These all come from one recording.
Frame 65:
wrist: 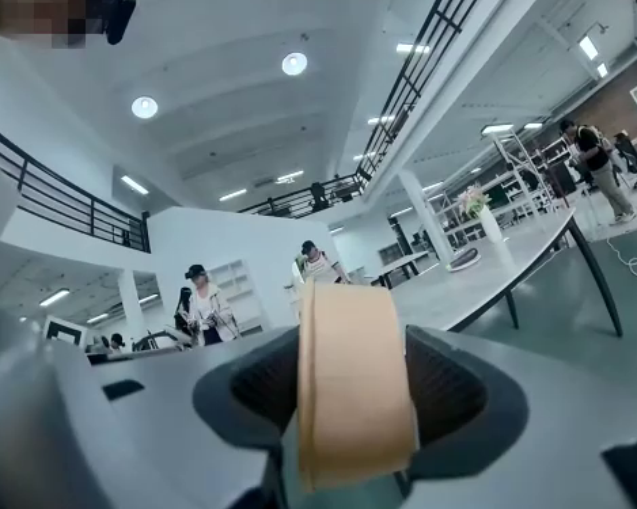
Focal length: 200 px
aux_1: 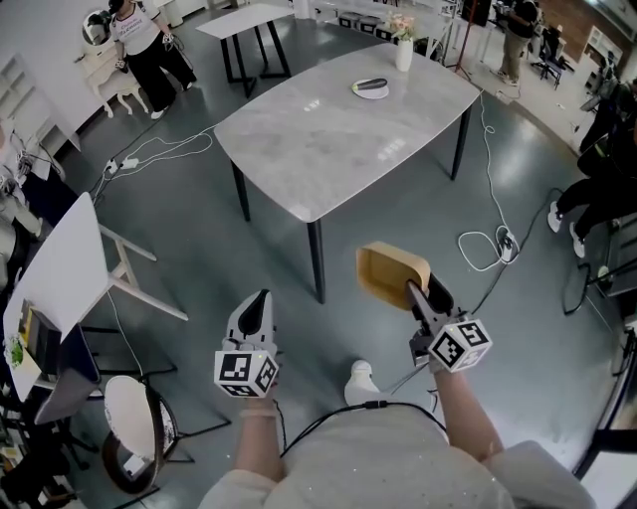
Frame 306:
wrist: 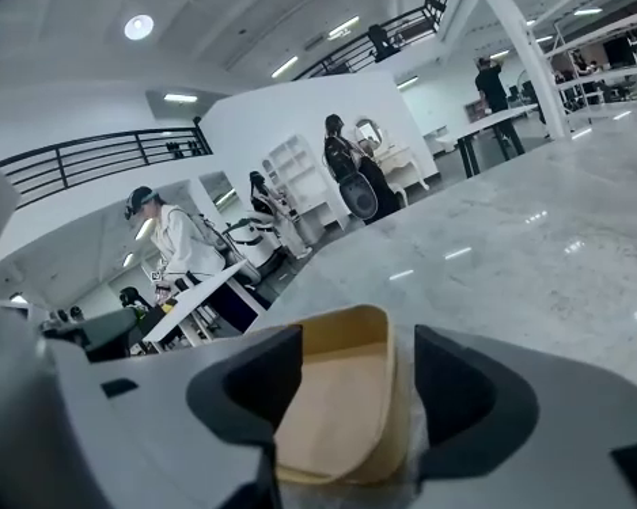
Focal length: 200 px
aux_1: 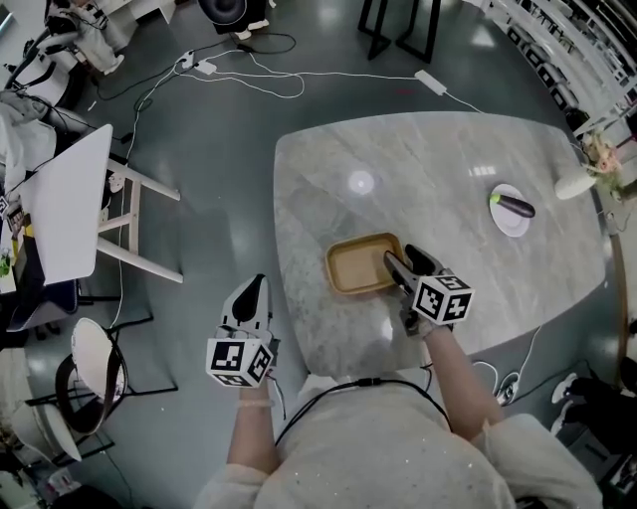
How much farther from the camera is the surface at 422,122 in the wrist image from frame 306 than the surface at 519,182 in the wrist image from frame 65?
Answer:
2.51 meters
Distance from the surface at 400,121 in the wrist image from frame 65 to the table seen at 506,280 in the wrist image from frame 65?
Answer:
around 4.44 meters
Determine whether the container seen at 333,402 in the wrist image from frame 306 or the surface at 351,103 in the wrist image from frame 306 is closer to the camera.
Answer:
the container seen at 333,402 in the wrist image from frame 306
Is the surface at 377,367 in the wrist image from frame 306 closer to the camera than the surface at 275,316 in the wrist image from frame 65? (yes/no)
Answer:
yes
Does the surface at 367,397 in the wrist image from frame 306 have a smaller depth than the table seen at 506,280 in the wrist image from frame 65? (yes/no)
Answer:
yes
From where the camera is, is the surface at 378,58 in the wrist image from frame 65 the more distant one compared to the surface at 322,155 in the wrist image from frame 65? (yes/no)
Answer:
no
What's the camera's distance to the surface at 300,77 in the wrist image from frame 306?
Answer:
around 4.06 meters
